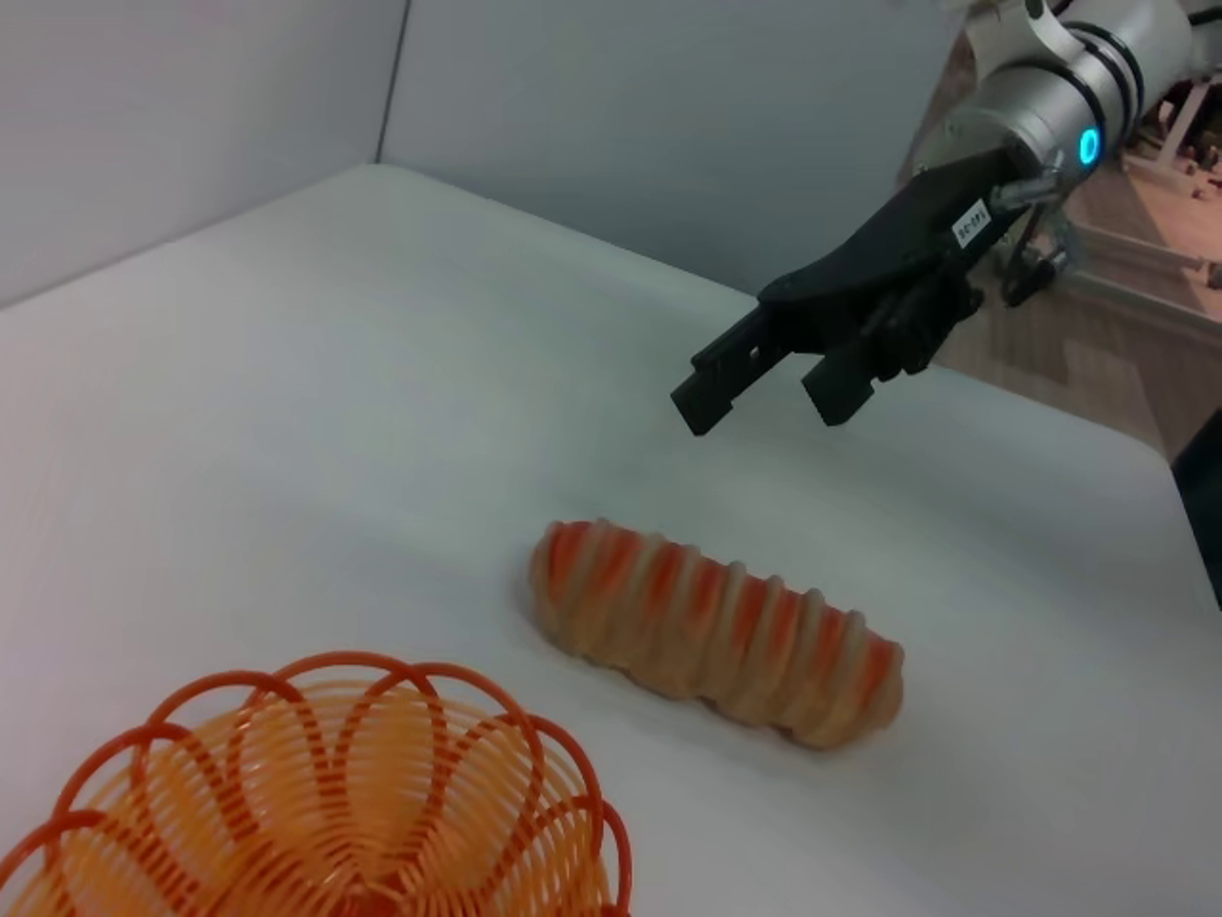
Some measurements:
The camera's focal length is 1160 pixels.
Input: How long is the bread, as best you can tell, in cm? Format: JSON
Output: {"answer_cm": 13.7}
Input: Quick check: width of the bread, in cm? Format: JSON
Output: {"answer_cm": 5.3}
